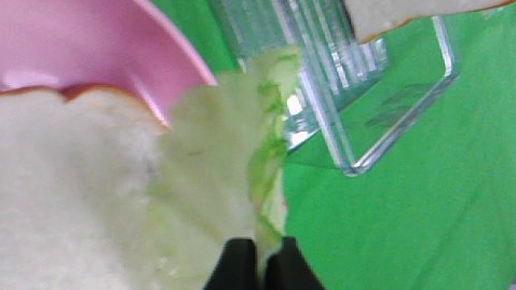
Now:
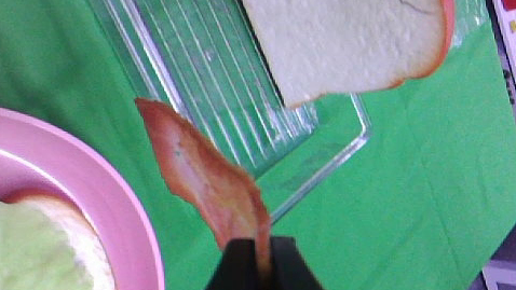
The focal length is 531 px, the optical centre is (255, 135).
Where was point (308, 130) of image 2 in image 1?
[377, 73]
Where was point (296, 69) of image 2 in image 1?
out of view
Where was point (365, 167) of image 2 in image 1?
[427, 126]
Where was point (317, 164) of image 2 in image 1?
[405, 101]
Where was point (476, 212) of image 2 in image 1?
out of view
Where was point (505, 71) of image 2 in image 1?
hidden
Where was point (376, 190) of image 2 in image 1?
[437, 153]
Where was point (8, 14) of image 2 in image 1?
out of view
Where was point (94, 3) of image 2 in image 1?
out of view
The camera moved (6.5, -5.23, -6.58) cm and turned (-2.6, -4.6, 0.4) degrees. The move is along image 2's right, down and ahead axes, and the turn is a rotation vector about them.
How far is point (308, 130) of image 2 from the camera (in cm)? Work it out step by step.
Match in image 1: (377, 73)
Lens distortion: small
Without the rotation = (377, 73) rotated by (2.6, 4.6, -0.4) degrees = (423, 46)
Parallax in x = 423 - 308 = 115 px
Pixels from centre = 423 - 255 = 168 px
Depth = (focal length · move right - pixels from centre · move ahead) / parallax = (531 · 6.5 - 168 · (-6.58)) / 115 = (3451.5 - (-1105.44)) / 115 = 4556.94 / 115 = 39.6 cm
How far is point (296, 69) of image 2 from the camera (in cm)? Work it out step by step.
Match in image 1: out of view, so can't triangulate
Depth ≈ 35.8 cm
